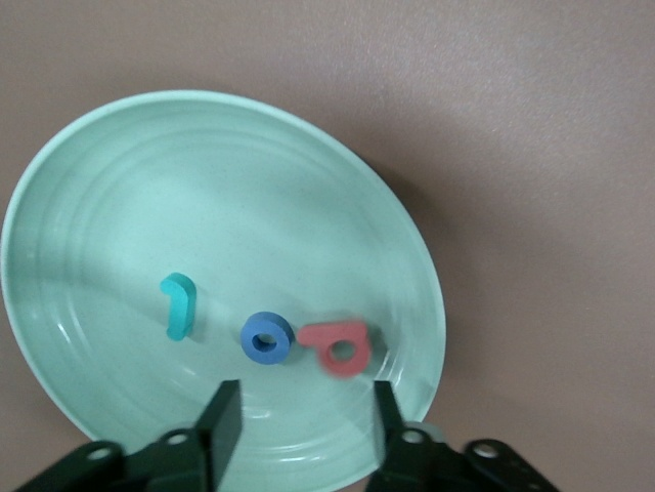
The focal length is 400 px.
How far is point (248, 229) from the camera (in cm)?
17.7
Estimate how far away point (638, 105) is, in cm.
14.5
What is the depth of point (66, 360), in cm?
19.8
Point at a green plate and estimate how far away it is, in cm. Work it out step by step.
Pixel: (122, 164)
Opposite edges: (10, 202), (439, 378)
Apparent size = √((439 − 10)² + (378 − 202)²) = 464 px
True size ≈ 19.1 cm
Distance from the camera = focal length × true size / apparent size = 400 × 19.1 / 464 = 16.5 cm
